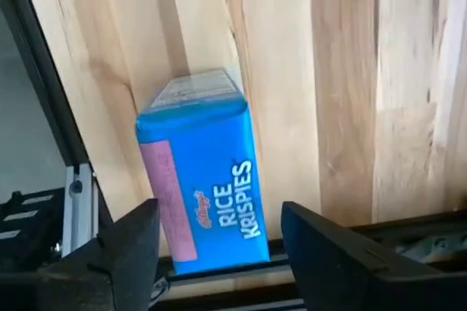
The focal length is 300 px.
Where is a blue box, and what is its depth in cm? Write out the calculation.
Position in the image: (200, 173)
Edges: (149, 179), (256, 163)
Size in pixels = sqrt((256 - 149)^2 + (179 - 163)^2) = 108 px
Physical size: about 3.9 cm
Depth = focal length * physical size / size in pixels = 300 * 3.9 / 108 = 10.8 cm
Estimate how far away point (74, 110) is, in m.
0.226
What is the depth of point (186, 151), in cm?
10.1
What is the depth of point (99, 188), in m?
0.256
